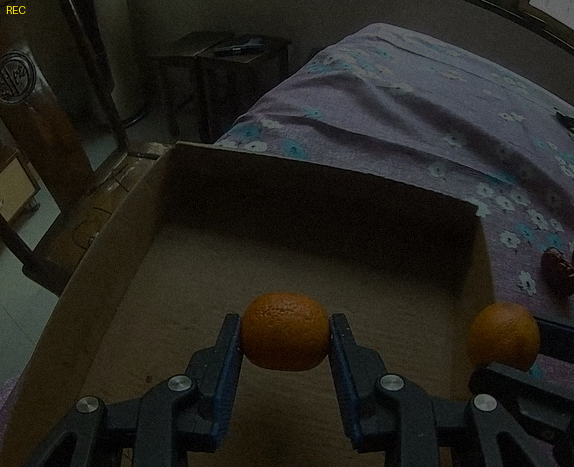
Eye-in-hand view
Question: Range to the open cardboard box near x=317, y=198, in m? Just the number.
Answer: 0.208

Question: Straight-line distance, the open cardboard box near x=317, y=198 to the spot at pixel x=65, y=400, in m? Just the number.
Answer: 0.199

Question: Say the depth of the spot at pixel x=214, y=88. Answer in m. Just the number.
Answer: 1.294

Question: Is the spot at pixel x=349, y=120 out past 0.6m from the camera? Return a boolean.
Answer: False

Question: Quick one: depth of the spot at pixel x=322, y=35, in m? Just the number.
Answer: 1.191

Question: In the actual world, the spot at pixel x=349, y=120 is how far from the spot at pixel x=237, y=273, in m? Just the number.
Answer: 0.198

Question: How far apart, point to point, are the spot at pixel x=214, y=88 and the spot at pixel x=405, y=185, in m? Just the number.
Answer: 1.339

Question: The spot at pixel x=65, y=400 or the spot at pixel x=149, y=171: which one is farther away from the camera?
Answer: spot at pixel x=149, y=171

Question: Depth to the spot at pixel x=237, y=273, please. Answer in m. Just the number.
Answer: 0.179

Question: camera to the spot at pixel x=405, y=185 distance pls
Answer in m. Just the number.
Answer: 0.185

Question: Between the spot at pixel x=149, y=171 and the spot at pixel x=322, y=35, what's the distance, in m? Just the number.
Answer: 1.341

